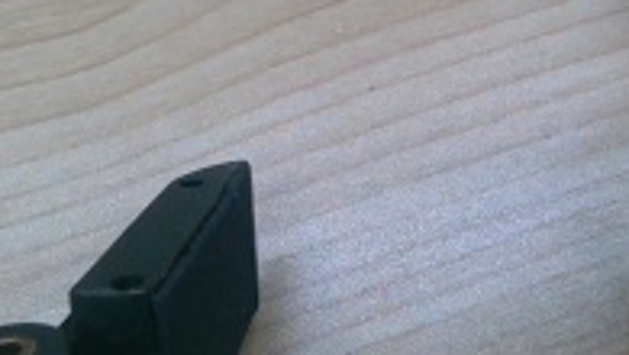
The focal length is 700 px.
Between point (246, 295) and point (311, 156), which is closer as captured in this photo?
point (246, 295)

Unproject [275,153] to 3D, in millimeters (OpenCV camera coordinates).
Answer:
(-6, -4, 121)

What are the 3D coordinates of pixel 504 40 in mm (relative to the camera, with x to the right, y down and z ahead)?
(36, -26, 128)

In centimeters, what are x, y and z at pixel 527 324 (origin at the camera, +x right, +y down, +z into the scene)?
(3.2, 2.2, 10.2)

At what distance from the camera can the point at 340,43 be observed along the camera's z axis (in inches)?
5.17

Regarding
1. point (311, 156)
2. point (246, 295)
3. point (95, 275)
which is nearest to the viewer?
point (95, 275)

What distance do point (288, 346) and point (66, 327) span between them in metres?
0.04

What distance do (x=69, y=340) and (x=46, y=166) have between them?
62 mm

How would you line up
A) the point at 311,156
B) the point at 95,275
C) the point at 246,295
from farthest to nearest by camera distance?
the point at 311,156 > the point at 246,295 > the point at 95,275

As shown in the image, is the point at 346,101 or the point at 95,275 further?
the point at 346,101

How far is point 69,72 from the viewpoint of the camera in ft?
0.44

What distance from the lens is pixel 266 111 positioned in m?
0.12

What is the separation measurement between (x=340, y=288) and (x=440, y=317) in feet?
0.05

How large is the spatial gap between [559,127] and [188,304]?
0.244ft

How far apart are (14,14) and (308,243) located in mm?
76

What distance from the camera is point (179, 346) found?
0.07 m

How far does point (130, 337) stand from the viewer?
0.07 meters

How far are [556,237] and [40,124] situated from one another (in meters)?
0.09

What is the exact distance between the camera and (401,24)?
0.13 m

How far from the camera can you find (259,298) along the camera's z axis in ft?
0.35

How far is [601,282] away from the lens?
0.10m

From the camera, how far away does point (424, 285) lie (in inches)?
4.22

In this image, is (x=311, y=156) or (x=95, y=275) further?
(x=311, y=156)
